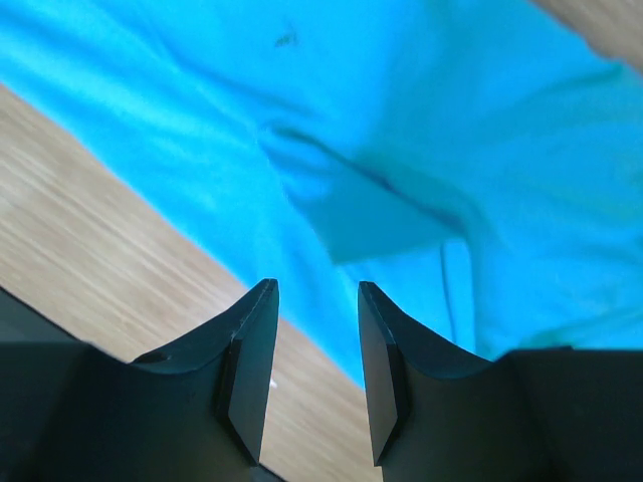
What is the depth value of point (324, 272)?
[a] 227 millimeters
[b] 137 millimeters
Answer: [a]
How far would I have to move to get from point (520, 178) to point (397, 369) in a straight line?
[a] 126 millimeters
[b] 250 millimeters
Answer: [a]
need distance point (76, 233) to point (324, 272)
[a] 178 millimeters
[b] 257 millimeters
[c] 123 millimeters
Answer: [a]
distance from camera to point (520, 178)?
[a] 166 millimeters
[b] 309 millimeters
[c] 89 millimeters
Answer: [a]
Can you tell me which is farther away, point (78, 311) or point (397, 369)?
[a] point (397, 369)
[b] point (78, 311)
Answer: [b]
